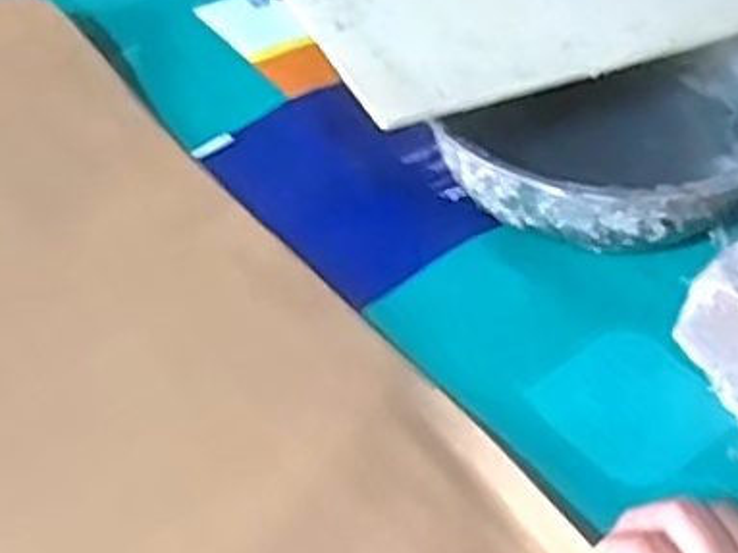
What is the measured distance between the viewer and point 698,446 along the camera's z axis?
506 mm

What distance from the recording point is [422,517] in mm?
481

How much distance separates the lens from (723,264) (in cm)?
50.8

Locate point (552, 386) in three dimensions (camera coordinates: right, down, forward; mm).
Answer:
(90, 54, 535)

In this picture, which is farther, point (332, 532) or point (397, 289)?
point (397, 289)

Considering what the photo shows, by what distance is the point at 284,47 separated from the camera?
2.290ft

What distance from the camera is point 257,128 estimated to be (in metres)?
0.663

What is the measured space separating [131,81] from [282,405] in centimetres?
26.9

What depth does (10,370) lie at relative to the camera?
53.9 centimetres

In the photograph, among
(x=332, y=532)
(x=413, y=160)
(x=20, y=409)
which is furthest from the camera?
(x=413, y=160)

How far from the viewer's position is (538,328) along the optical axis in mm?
558

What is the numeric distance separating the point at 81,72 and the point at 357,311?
24.0 centimetres

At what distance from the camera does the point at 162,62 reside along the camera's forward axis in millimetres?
707

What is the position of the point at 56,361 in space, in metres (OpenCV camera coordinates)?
(-0.145, 0.039, 0.539)

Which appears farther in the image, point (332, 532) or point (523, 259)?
point (523, 259)

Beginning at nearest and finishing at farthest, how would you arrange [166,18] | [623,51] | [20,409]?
[20,409], [623,51], [166,18]

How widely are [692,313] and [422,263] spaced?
0.496 ft

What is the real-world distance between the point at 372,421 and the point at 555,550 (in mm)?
104

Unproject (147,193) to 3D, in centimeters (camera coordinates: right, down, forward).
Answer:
(-12.0, -4.6, 61.8)

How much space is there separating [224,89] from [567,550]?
363mm

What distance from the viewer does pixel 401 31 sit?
59.4 cm

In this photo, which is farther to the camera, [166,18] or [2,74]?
[166,18]

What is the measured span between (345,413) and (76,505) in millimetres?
121
